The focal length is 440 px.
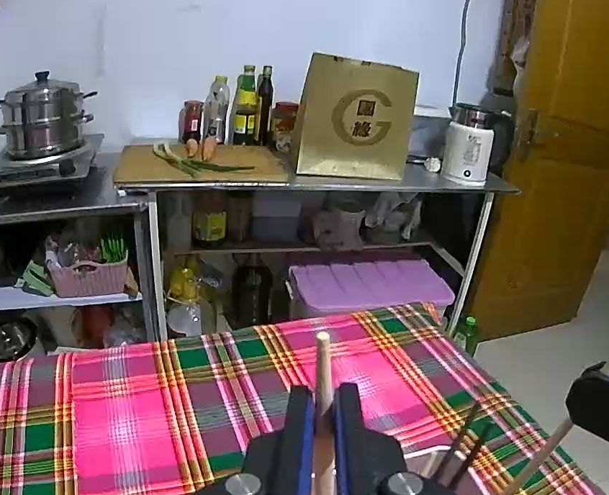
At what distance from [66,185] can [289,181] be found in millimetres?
559

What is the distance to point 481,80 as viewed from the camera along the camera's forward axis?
5.293ft

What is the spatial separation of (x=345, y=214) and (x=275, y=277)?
0.349m

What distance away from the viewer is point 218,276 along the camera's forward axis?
1575 millimetres

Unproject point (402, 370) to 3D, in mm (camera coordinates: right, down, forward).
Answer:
(124, 155, 537)

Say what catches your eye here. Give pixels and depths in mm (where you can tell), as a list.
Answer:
- pale wooden chopstick [324,473]
- steamer pot [43,116]: 968 mm
- yellow door [579,91]: 1318 mm

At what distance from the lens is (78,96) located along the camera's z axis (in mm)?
1037

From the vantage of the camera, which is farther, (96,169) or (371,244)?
(371,244)

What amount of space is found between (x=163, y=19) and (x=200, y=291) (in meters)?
0.924

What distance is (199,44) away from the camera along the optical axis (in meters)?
1.295

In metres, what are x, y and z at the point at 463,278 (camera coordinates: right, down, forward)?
(0.549, 0.100, 1.457)

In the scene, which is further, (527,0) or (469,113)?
(527,0)

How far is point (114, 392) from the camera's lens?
453 millimetres

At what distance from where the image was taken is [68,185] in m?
0.966

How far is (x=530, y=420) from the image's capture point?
1.507 ft

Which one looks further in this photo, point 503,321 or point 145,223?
point 503,321

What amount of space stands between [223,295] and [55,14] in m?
1.170

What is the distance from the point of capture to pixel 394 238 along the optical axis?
1613 mm
